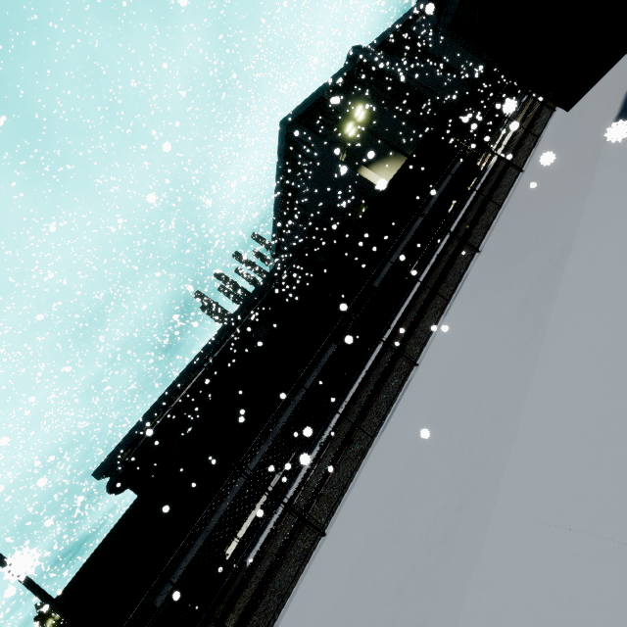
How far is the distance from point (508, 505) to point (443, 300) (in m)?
6.95

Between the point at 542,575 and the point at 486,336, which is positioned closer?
the point at 542,575

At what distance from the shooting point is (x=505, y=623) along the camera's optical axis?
210 centimetres

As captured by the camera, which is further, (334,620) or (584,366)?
(334,620)

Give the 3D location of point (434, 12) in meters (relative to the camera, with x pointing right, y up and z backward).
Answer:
(14.67, 36.52, -38.00)

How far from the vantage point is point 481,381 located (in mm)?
4934

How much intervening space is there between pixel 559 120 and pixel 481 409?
11724 mm

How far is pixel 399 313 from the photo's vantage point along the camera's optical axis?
13.8m

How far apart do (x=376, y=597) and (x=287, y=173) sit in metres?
33.9

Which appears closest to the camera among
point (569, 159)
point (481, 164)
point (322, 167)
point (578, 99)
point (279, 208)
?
point (578, 99)

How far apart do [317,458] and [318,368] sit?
3.70 meters

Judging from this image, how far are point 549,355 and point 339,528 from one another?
15.5ft

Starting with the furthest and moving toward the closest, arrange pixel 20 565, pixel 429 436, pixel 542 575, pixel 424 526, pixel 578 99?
pixel 578 99 → pixel 429 436 → pixel 424 526 → pixel 542 575 → pixel 20 565

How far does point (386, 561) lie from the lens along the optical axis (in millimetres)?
4082

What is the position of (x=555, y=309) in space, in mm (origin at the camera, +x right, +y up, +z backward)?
(2940, 53, -3801)

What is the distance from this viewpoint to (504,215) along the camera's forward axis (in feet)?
31.3

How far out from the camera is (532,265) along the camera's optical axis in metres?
5.98

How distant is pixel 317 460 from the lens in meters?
9.59

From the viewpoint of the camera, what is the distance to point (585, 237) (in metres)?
4.23

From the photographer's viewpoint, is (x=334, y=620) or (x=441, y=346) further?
(x=441, y=346)

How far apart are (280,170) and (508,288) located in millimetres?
29332

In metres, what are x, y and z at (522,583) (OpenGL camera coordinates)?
(1.44, -1.86, -2.16)

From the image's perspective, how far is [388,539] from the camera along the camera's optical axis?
4281 mm
